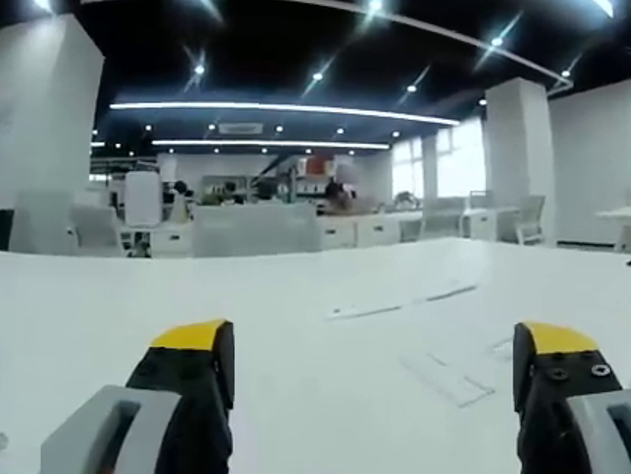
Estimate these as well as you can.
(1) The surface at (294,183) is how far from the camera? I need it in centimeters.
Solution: Approximately 534.5 cm.
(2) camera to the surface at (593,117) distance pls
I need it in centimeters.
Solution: Approximately 309.7 cm.
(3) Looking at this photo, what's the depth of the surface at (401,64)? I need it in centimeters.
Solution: Approximately 375.5 cm.
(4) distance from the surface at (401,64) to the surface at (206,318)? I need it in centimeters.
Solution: Approximately 430.2 cm.
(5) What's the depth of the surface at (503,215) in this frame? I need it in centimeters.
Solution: Approximately 297.8 cm.
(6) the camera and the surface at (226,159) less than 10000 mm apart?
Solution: Yes.
